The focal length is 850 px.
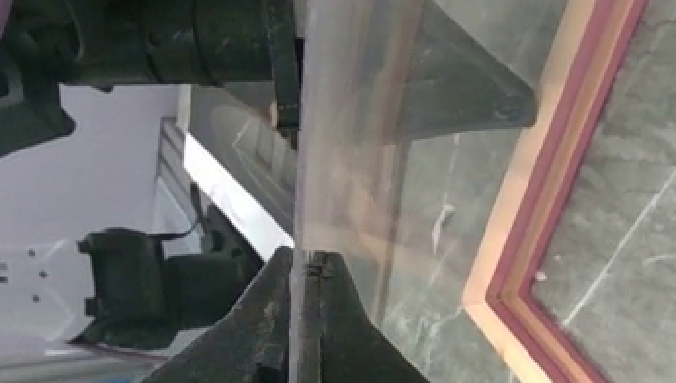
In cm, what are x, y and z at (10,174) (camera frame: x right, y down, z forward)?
(-34.8, -1.8, 90.1)

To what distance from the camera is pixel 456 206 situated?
1.474 feet

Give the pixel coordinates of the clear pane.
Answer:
[368,86]

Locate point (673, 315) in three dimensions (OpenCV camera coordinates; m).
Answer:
(0.127, 0.047, 0.323)

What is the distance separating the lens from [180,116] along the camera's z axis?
89.6 centimetres

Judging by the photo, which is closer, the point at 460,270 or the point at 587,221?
the point at 587,221

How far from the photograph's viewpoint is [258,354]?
0.096m

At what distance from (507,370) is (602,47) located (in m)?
0.166

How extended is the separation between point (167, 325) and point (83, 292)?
73 mm

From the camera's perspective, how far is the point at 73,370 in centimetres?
85.5

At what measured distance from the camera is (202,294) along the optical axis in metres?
0.682

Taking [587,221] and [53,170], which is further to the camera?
[53,170]

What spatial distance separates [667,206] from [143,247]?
0.436 metres

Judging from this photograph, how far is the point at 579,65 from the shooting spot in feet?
1.135

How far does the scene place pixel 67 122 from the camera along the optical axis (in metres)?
0.376

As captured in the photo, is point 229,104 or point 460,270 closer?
point 460,270

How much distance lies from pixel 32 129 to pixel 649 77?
10.06 inches

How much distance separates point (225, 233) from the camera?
0.768 metres
